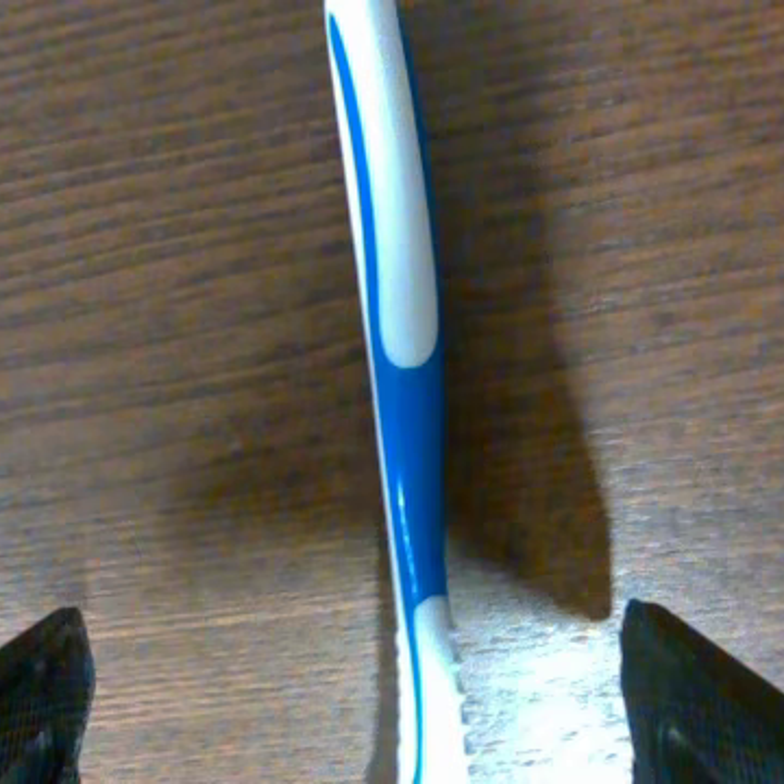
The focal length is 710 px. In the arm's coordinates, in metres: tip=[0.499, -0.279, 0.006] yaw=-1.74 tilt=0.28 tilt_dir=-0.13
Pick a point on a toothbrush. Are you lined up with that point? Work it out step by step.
Toothbrush: pixel (375, 107)
Spot straight below the gripper: (337, 614)
Offset right in the picture ≈ 0.004 m
Offset up in the picture ≈ 0.069 m
Picture right, in the arm's axes = (cos(yaw), sin(yaw)) = (cos(-1.74), sin(-1.74)) = (-0.168, -0.986)
Picture up, in the arm's axes = (-sin(yaw), cos(yaw)) = (0.986, -0.168)
Move = offset right × picture right + offset up × picture up = 0.004 × (-0.168, -0.986) + 0.069 × (0.986, -0.168) = (0.067, -0.016) m
New position = tip + move = (0.499, -0.279) + (0.067, -0.016) = (0.566, -0.295) m
Distance to move = √(0.067² + (-0.016)²) = 0.069 m
Lined up (within 0.02 m)? 0.069 ≥ 0.02, so no
